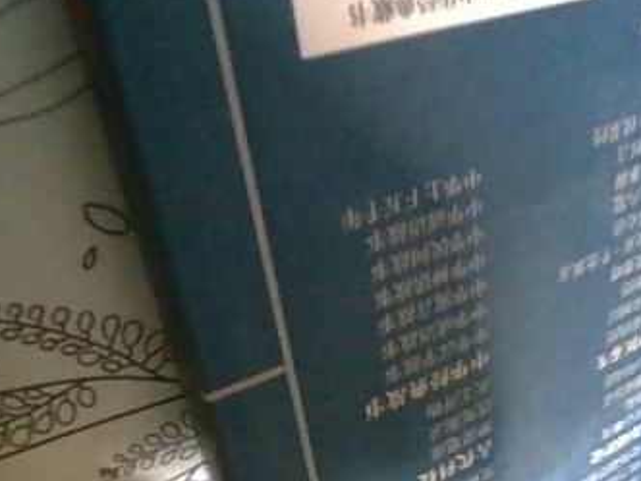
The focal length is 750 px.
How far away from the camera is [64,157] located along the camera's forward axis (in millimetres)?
68

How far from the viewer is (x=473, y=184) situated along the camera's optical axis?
0.08 m

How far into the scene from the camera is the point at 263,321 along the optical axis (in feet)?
0.24

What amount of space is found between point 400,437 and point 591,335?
30mm

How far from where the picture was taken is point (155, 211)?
0.07 m

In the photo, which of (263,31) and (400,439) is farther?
(400,439)

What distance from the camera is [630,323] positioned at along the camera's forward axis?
9.8cm

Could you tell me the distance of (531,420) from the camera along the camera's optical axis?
9.5 cm

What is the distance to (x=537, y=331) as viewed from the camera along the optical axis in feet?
0.30

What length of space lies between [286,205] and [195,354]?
16mm

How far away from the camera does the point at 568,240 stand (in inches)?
3.44

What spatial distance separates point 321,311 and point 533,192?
0.091ft

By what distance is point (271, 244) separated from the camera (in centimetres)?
7.0

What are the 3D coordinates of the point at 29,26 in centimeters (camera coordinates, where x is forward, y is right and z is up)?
(6.4, -2.3, 1.7)

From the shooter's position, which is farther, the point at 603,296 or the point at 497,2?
the point at 603,296

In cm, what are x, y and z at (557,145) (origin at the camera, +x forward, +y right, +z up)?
(8.2, 2.6, 1.0)

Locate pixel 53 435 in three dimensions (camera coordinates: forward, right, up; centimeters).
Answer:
(7.7, -2.7, -2.0)

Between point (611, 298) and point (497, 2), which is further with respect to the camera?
point (611, 298)

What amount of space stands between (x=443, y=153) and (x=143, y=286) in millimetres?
32

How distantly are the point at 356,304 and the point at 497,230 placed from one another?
0.060 ft
